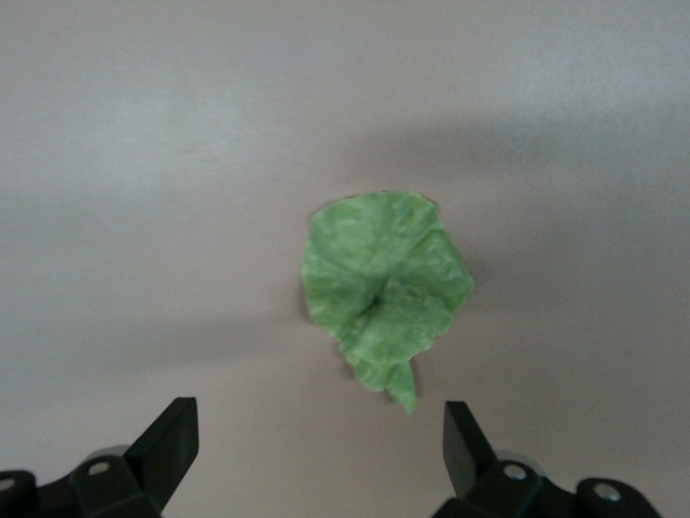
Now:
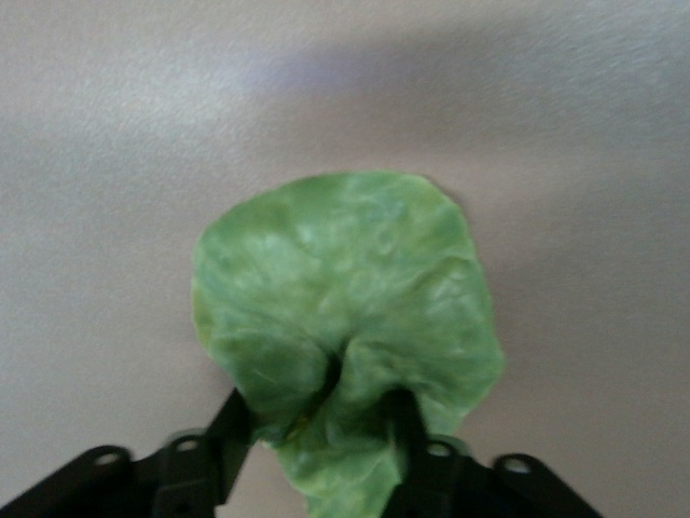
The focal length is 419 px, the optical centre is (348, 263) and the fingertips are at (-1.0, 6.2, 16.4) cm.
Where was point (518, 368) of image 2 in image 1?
[479, 287]
